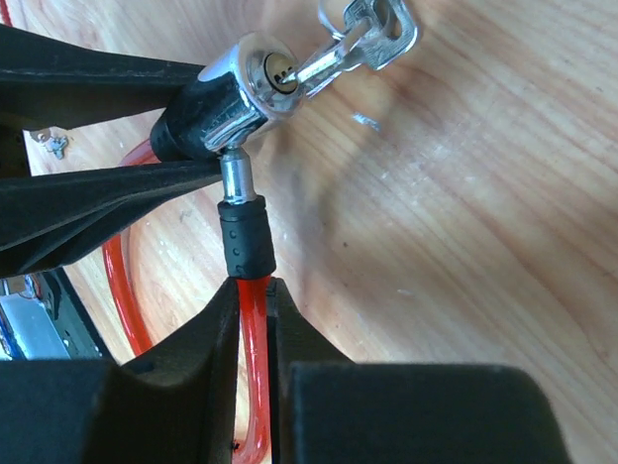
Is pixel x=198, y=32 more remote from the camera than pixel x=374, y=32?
Yes.
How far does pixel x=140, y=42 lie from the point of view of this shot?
~0.191 m.
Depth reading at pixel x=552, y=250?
~0.101 m.
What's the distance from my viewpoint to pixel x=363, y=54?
~0.109 m.
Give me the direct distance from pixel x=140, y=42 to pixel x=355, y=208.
~0.135 m.
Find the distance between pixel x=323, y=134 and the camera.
~0.135 m.
